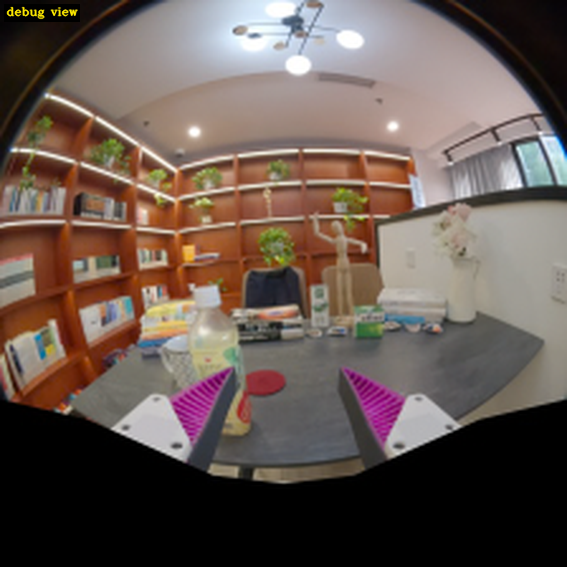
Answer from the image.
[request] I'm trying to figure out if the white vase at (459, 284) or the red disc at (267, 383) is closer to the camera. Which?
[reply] red disc
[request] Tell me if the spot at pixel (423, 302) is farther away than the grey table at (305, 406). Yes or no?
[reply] yes
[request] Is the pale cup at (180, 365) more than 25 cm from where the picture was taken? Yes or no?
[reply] yes
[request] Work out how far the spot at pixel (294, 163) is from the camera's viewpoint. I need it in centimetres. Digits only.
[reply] 255.6
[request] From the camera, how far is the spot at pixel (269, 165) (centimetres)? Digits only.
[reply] 240.9
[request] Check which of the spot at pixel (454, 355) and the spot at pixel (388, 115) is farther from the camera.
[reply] spot at pixel (388, 115)
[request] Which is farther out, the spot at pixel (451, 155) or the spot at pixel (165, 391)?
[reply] spot at pixel (451, 155)
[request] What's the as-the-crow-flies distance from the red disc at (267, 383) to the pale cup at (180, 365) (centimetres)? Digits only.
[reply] 16.6
